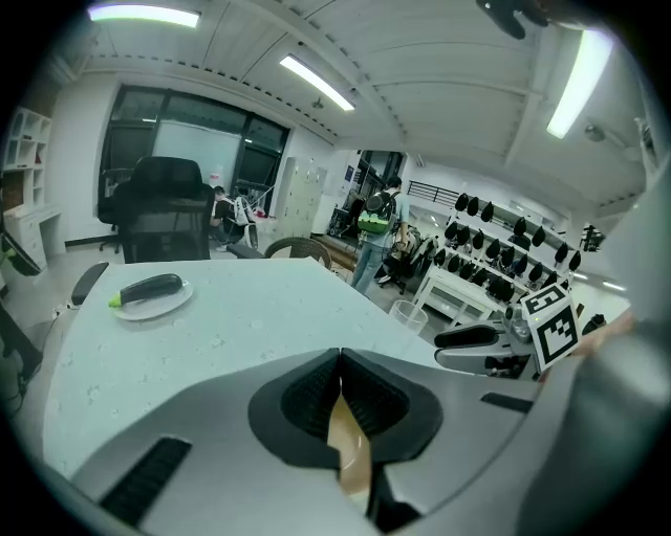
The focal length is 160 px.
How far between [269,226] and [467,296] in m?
3.438

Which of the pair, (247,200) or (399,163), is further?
(399,163)

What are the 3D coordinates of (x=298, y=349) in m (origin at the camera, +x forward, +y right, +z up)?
(0.258, -0.071, -0.138)

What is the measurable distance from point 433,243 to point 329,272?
238.5 centimetres

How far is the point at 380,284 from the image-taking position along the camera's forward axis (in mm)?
2855

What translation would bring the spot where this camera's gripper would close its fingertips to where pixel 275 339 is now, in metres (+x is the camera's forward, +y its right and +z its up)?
(0.151, -0.122, -0.071)

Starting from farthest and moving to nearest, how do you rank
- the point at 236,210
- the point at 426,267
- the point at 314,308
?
the point at 426,267
the point at 236,210
the point at 314,308

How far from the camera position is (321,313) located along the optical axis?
0.371m

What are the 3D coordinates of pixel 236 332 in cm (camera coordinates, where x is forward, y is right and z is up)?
(24.2, -18.0, -10.9)

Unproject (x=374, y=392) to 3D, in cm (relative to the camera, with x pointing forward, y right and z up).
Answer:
(7.0, 1.9, -6.4)

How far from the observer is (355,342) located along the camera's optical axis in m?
0.313

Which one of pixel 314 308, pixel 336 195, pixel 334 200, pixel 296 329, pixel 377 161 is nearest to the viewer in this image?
pixel 296 329

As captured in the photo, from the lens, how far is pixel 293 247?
135.3cm

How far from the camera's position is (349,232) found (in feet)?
15.704

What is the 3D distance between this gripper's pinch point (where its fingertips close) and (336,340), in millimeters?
213

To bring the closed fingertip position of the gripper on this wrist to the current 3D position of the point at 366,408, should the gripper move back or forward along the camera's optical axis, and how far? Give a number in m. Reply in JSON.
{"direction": "back", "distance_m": 0.040}

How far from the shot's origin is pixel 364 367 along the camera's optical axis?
0.250ft

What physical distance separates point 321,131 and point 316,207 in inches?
73.79

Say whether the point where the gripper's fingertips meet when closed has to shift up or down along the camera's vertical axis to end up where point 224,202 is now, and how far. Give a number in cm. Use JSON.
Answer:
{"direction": "up", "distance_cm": 103.9}

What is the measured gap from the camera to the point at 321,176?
3260 mm

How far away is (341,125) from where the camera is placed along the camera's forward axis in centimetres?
271.3

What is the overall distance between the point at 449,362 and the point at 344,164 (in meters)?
4.993

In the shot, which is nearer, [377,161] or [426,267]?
[426,267]

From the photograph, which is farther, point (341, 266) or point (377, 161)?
point (377, 161)

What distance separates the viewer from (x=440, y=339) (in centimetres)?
22.4

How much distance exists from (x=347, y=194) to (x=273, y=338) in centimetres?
507.1

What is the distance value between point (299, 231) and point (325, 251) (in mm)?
2466
